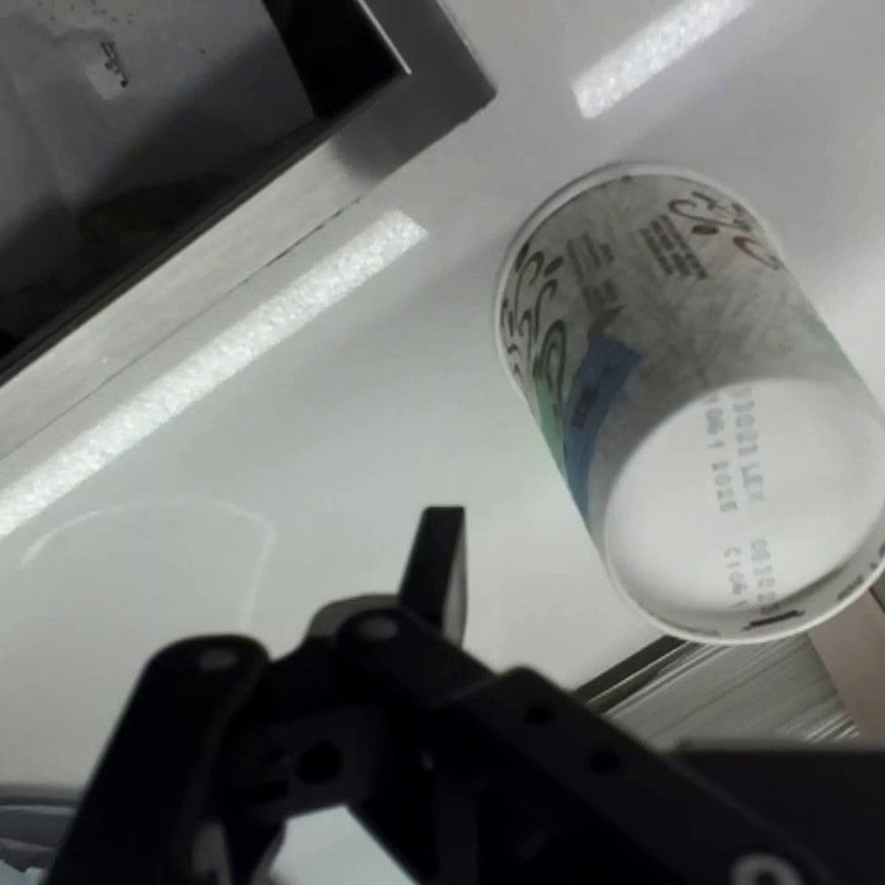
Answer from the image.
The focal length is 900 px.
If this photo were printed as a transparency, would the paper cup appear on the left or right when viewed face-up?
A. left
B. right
B
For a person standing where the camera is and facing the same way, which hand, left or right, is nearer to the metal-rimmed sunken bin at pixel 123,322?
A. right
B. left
B
